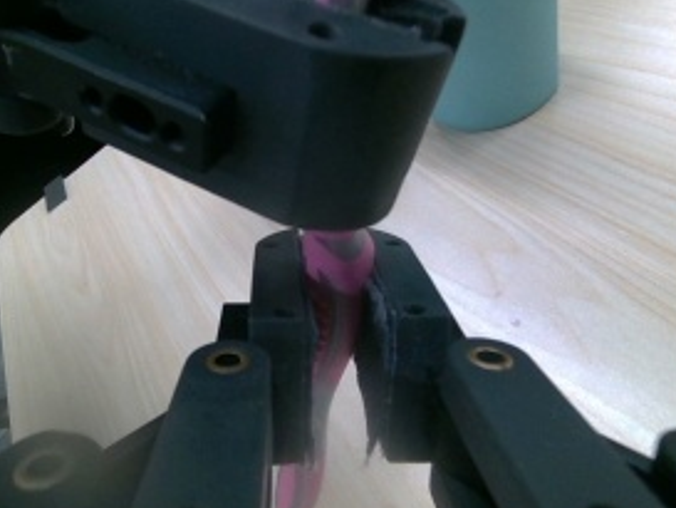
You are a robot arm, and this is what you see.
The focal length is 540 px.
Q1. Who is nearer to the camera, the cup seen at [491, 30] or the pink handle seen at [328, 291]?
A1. pink handle

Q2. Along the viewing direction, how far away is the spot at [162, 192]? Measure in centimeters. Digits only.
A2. 39.3

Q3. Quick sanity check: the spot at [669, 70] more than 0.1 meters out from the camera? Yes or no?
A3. Yes.

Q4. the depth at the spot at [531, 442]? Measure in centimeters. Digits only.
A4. 5.9

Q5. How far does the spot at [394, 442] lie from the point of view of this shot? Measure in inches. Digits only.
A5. 3.2

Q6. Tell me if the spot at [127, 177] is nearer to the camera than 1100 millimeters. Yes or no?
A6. Yes.

